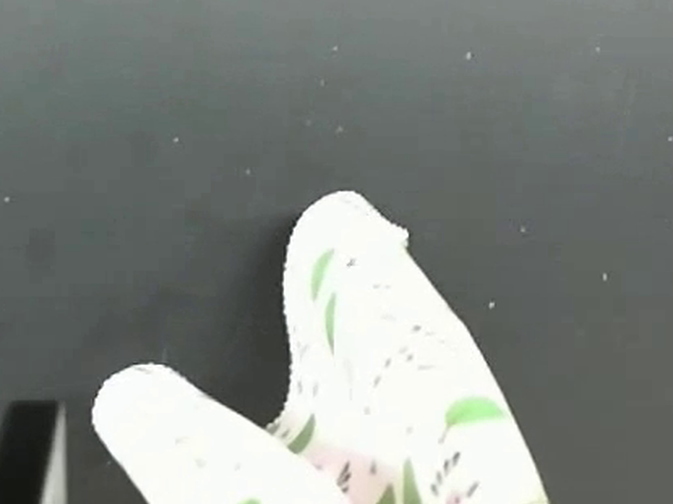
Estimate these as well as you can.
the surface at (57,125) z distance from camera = 42cm.
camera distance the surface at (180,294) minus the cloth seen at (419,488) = 17cm.
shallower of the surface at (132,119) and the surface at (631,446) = The surface at (132,119).
